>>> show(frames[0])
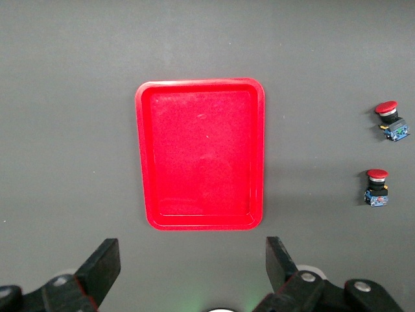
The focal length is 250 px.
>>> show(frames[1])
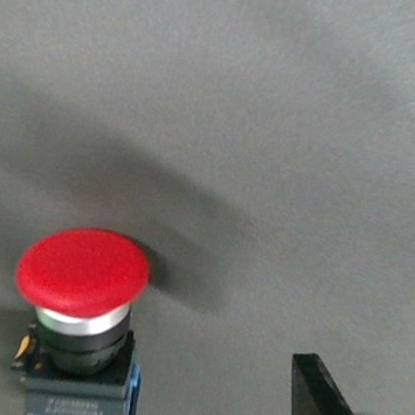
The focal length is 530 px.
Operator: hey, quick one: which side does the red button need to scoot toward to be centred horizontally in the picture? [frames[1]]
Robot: right
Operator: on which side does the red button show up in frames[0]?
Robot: right
